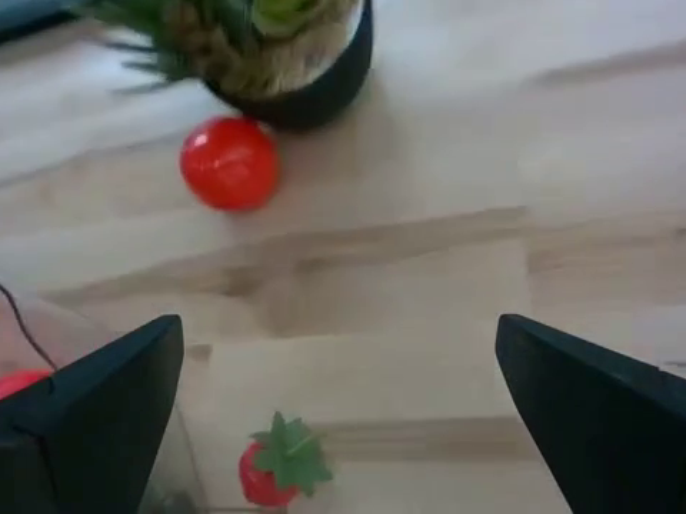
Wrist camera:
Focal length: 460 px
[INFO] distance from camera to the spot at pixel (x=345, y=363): 24 cm
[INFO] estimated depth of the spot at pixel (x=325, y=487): 23 cm
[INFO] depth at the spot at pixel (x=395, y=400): 23 cm
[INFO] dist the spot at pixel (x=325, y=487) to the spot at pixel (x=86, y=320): 18 cm
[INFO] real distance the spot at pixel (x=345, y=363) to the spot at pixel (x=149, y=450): 16 cm
